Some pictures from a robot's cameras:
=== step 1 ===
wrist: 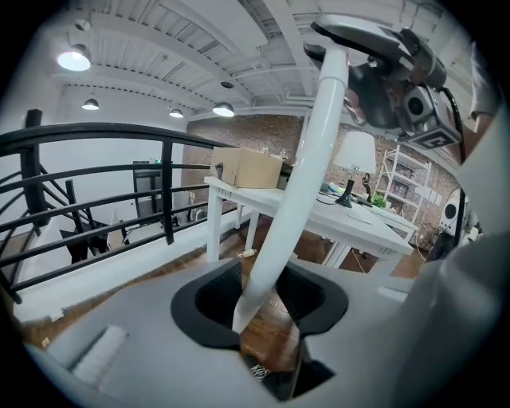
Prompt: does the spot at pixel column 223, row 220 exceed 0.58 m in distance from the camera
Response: Yes.

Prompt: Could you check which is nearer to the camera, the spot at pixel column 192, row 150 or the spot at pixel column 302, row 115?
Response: The spot at pixel column 302, row 115.

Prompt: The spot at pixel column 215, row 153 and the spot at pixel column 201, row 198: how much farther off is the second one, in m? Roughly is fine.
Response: Roughly 4.8 m.

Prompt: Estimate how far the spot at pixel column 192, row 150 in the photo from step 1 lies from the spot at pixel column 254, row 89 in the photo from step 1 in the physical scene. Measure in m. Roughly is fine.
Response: Roughly 3.9 m.

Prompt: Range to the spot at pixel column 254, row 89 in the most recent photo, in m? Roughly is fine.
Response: Roughly 2.7 m.

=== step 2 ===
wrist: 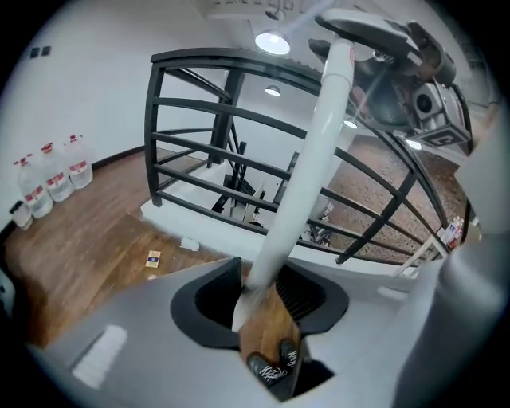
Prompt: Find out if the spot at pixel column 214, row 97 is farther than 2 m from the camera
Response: Yes.

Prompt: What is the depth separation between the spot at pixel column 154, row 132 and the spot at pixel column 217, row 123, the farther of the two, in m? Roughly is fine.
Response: Roughly 0.7 m.

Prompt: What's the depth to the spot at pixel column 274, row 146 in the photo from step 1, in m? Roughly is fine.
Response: Roughly 3.3 m.

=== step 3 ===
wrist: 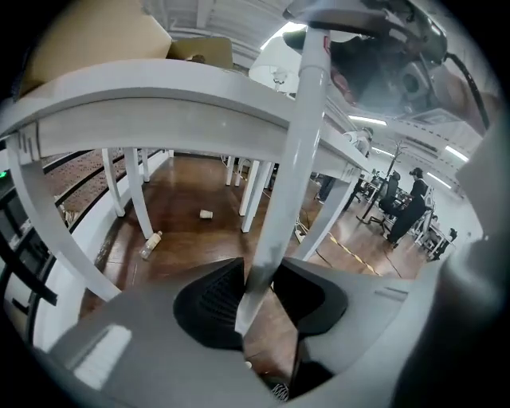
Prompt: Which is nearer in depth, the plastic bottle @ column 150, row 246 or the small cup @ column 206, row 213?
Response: The plastic bottle.

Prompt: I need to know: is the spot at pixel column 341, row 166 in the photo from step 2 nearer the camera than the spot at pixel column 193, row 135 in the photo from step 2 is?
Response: No.

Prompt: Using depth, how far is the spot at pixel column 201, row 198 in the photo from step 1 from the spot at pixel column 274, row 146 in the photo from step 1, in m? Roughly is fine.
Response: Roughly 3.9 m.

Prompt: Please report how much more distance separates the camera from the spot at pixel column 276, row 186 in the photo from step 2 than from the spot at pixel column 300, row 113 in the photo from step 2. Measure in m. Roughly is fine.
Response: Roughly 2.1 m.

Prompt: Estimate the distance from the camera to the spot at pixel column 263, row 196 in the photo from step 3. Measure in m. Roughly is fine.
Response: Roughly 1.7 m.

